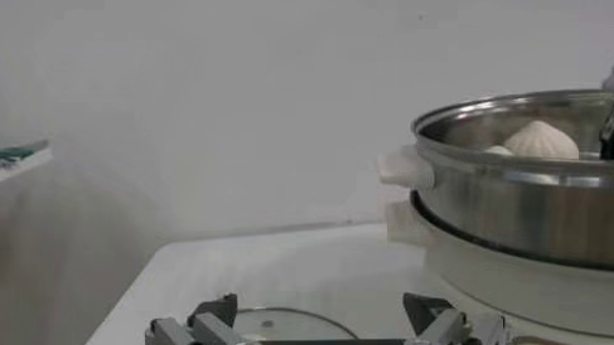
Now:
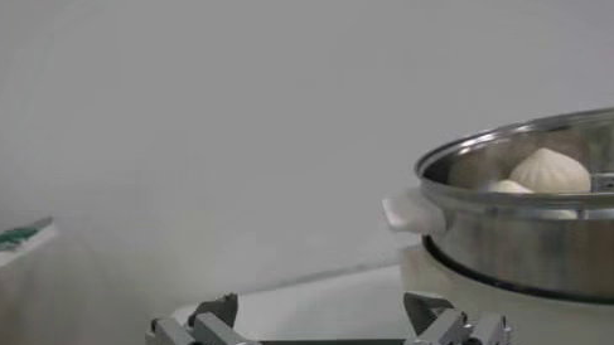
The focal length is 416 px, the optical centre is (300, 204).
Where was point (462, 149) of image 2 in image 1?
[460, 114]
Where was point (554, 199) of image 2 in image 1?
[540, 164]
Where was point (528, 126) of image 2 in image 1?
[527, 98]
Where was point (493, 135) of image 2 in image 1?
[492, 103]
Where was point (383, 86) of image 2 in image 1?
[392, 43]
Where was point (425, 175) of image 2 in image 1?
[421, 133]
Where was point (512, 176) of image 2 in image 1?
[505, 144]
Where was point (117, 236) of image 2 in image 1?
[111, 167]
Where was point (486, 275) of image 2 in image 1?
[466, 232]
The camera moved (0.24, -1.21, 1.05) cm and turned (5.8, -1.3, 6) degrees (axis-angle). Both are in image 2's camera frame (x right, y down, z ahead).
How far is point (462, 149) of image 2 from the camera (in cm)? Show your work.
Match in image 1: (460, 114)
Lens distortion: small
Corrected for the turn = (460, 114) rotated by (-5.8, 1.3, -6) degrees = (460, 140)
Disparity in y = 140 - 149 = -9 px, too small to triangulate
Estimated depth ≈ 45.3 cm
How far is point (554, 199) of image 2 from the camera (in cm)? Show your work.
Match in image 1: (540, 164)
Lens distortion: small
Corrected for the turn = (540, 164) rotated by (-5.8, 1.3, -6) degrees = (547, 180)
Disparity in y = 180 - 199 = -19 px
Pixels from centre = 180 - 204 = -24 px
Depth = (focal length * move down - pixels from centre * move ahead) / disparity = (416 * (-1.21) - (-24) * 1.05) / (-19) = (-503.36 - (-25.2)) / (-19) = -478.16 / (-19) = 25.2 cm
